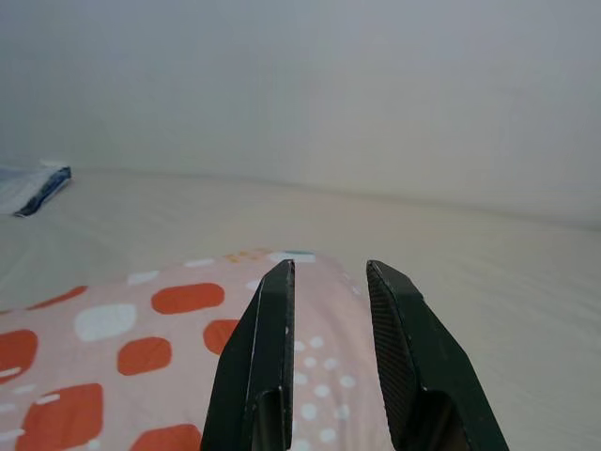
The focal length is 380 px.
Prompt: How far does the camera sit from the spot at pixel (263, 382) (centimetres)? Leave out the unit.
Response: 6.7

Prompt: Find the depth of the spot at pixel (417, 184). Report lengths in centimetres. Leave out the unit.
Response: 88.7

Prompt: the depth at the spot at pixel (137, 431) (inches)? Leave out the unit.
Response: 11.1

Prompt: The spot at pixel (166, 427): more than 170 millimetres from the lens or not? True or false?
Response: true

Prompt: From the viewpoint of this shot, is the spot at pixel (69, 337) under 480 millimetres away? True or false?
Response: true

